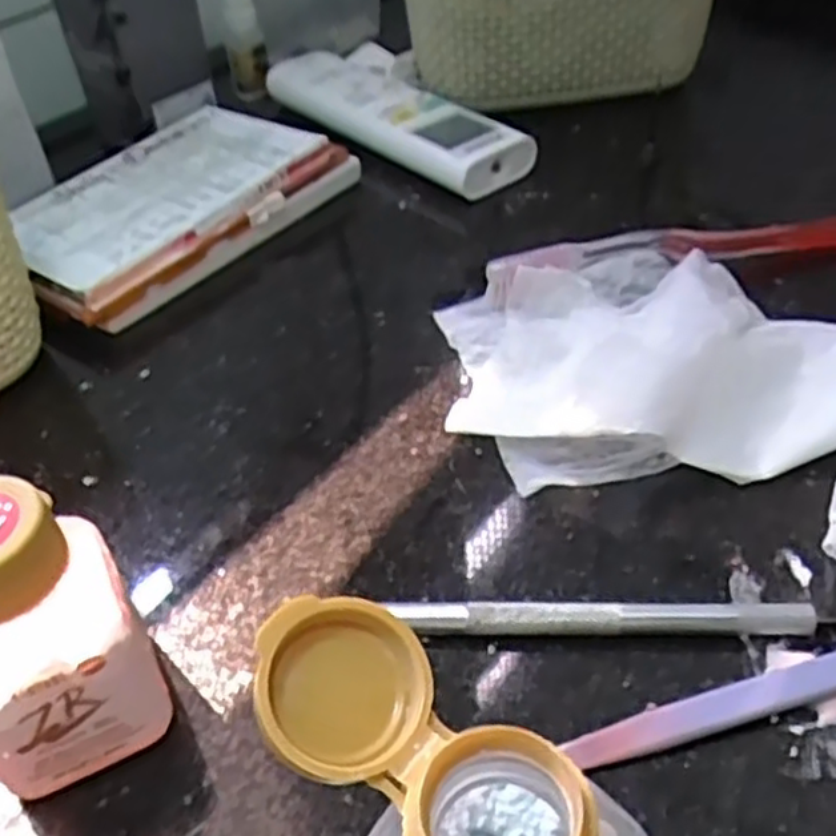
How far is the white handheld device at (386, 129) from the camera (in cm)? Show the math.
Opposite edges: (292, 57), (525, 176)
True span ≈ 13.8 cm
Span in pixels = √((525 - 292)² + (176 - 57)²) = 262 px
Focal length ≈ 860 px
Distance = focal length · true span / span in pixels = 860 · 13.8 / 262 = 45.3 cm
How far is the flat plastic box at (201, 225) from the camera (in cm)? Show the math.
Opposite edges: (44, 300), (322, 134)
True span ≈ 14.9 cm
Span in pixels = √((322 - 44)² + (300 - 134)²) = 324 px
Distance = focal length · true span / span in pixels = 860 · 14.9 / 324 = 39.5 cm
